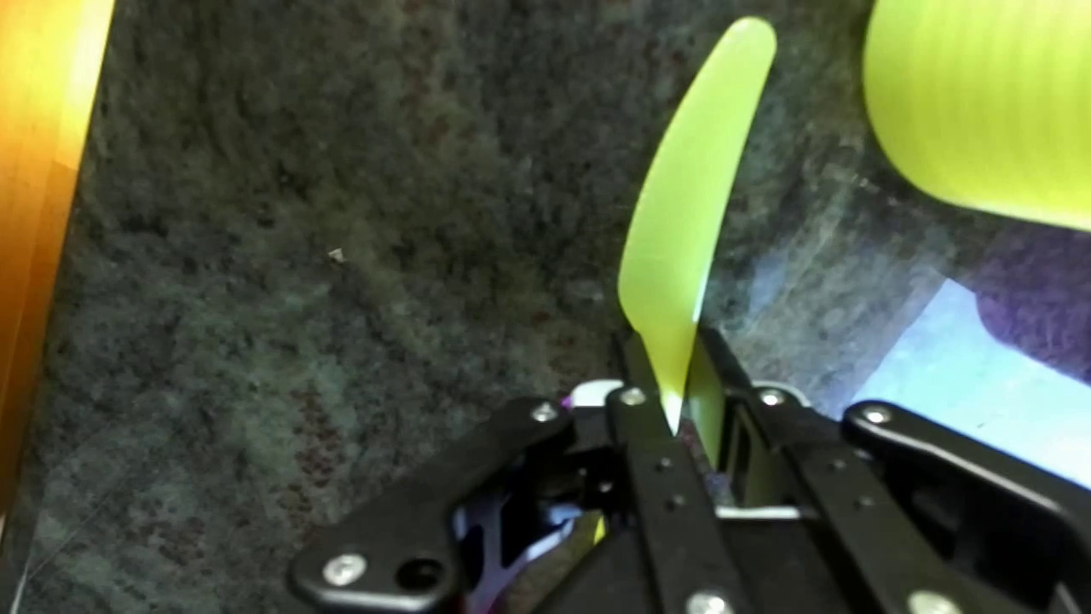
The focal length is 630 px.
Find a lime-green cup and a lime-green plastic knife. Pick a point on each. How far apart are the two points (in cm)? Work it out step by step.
Lime-green cup: pixel (988, 102), depth ~ 11.8 cm
Lime-green plastic knife: pixel (701, 170), depth ~ 14.9 cm
Gap across the image ~ 4.7 cm
Depth gap = 14.9 - 11.8 = 3.1 cm
Total distance = sqrt(gap across the image**2 + depth gap**2) = sqrt(4.7**2 + 3.1**2) = 5.6 cm
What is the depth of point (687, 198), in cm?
15.2
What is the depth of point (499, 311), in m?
0.166
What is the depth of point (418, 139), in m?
0.149
